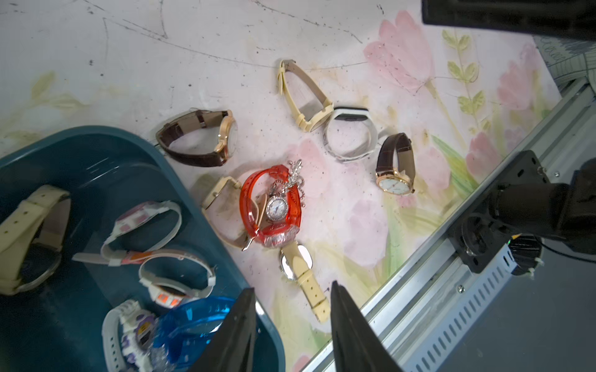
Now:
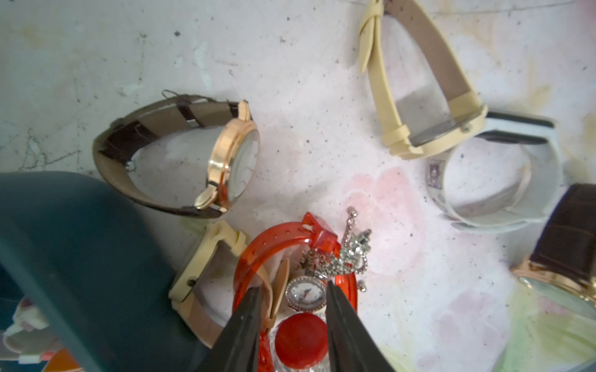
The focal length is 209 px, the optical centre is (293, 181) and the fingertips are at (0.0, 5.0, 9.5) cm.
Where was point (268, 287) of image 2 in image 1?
[256, 206]
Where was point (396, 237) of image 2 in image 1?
[315, 175]
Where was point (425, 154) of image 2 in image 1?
[312, 124]
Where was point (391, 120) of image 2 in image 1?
[296, 113]
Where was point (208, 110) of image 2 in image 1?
[211, 116]
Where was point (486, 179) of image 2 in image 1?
[352, 140]
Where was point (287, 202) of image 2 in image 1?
[255, 163]
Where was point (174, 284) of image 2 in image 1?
[205, 198]
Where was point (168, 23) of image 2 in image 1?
[185, 81]
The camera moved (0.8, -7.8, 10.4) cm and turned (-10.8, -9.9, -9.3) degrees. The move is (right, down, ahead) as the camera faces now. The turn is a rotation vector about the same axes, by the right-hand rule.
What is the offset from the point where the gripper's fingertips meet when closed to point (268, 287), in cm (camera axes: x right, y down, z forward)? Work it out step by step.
In image 1: (256, 206)
Lens distortion: small
With the camera's turn undone = (256, 206) rotated by (10.8, 9.9, 9.3) degrees = (292, 163)
Parallax in y = 163 - 287 = -124 px
Pixels from centre = 163 - 181 = -18 px
Depth = (focal length * move down - pixels from centre * move ahead) / parallax = (209 * (-7.8) - (-18) * 10.4) / (-124) = (-1630.2 - (-187.2)) / (-124) = -1443 / (-124) = 11.6 cm
Right of the camera ~ -1.4 cm
Down from the camera ~ 5.5 cm
Offset = (right, down, depth) - fingertips = (-1.4, 5.5, 11.6) - (0.0, 5.0, 9.5) = (-1.4, 0.5, 2.1) cm
If I closed now, would that point be between the fingertips? no
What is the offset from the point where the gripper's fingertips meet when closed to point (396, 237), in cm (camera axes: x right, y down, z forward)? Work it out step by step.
In image 1: (315, 175)
Lens distortion: small
With the camera's turn undone = (315, 175) rotated by (10.8, 9.9, 9.3) degrees = (357, 141)
Parallax in y = 141 - 237 = -96 px
Pixels from centre = 141 - 181 = -40 px
Depth = (focal length * move down - pixels from centre * move ahead) / parallax = (209 * (-7.8) - (-40) * 10.4) / (-96) = (-1630.2 - (-416)) / (-96) = -1214.2 / (-96) = 12.6 cm
Right of the camera ~ 6.2 cm
Down from the camera ~ 3.2 cm
Offset = (right, down, depth) - fingertips = (6.2, 3.2, 12.6) - (0.0, 5.0, 9.5) = (6.2, -1.8, 3.1) cm
If I closed now, would that point be between the fingertips? no
